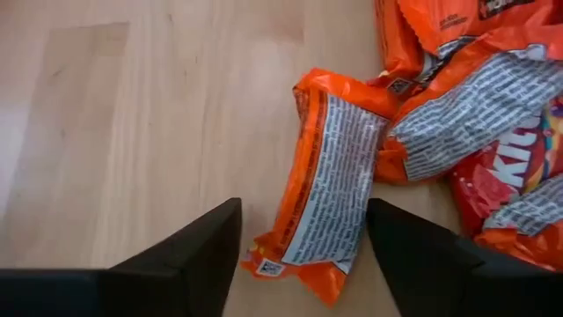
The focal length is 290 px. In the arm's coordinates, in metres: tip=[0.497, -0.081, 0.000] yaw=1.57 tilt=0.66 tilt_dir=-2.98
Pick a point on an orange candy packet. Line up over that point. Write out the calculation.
Orange candy packet: pixel (330, 180)
Spot straight below the gripper: (310, 210)
Error right in the picture ≈ 0.007 m
Error up in the picture ≈ 0.007 m
Picture right, in the arm's axes = (cos(yaw), sin(yaw)) = (cos(1.57), sin(1.57)) = (0.001, 1.000)
Picture up, in the arm's axes = (-sin(yaw), cos(yaw)) = (-1.000, 0.001)
Move = error right * picture right + error up * picture up = 0.007 * (0.001, 1.000) + 0.007 * (-1.000, 0.001) = (-0.007, 0.007) m
New position = tip + move = (0.497, -0.081) + (-0.007, 0.007) = (0.490, -0.074) m
Distance to move = sqrt((-0.007)^2 + 0.007^2) = 0.010 m
Lined up to begin with (within 0.02 m)? 0.010 < 0.02, so yes
